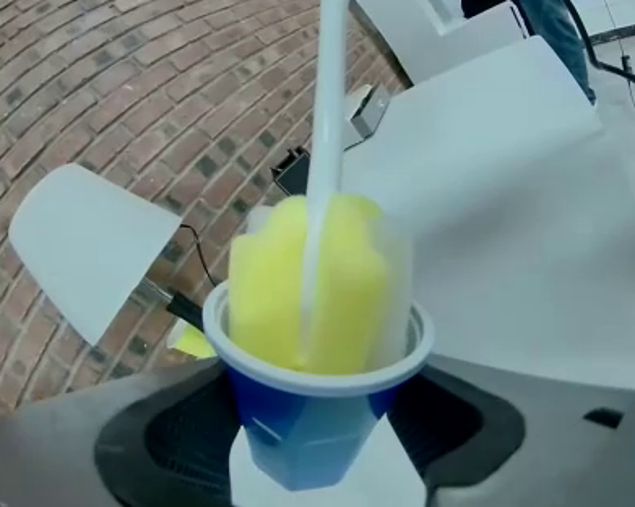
> how far past the thin white stem seen at x=330, y=67 is the surface at x=254, y=57, depth-wise
(A) 2.100 metres (B) 0.504 metres (C) 1.029 metres (D) 4.285 metres
(B)
> Quick one: depth of the surface at x=205, y=216?
(A) 1.274 metres (B) 0.793 metres (C) 0.308 metres (D) 0.494 metres
(D)
> What's the distance from my viewpoint to the surface at x=202, y=164?
(A) 0.732 metres (B) 0.487 metres (C) 0.216 metres (D) 0.324 metres
(B)
